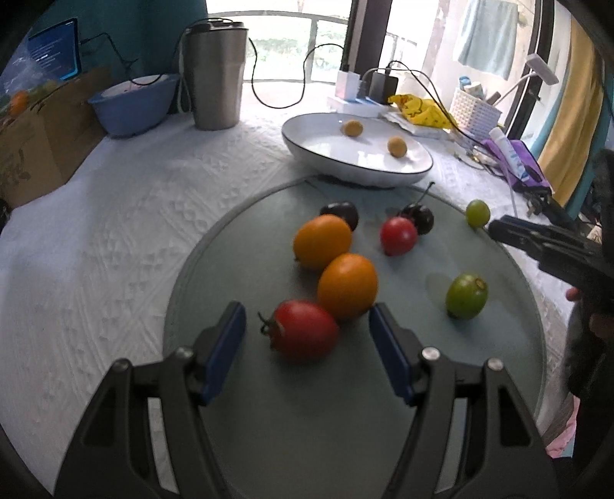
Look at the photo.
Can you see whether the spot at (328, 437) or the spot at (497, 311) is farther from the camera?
The spot at (497, 311).
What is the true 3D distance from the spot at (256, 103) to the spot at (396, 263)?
15.6 inches.
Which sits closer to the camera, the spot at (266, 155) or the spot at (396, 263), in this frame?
The spot at (396, 263).
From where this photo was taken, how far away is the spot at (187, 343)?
4.3 inches.
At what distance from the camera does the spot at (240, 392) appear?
3.8 inches.
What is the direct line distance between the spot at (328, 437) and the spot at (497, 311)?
6.3 inches.
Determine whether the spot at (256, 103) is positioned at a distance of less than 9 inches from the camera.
No.
